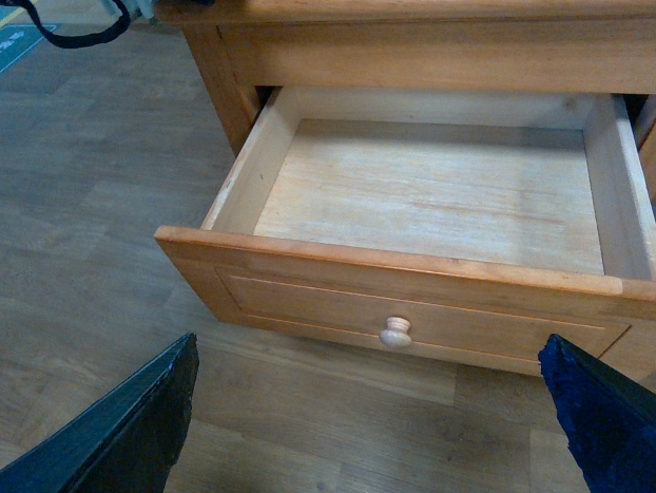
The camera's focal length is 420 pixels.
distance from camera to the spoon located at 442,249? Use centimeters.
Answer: No spoon in this image.
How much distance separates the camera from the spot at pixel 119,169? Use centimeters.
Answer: 101.6 centimetres.
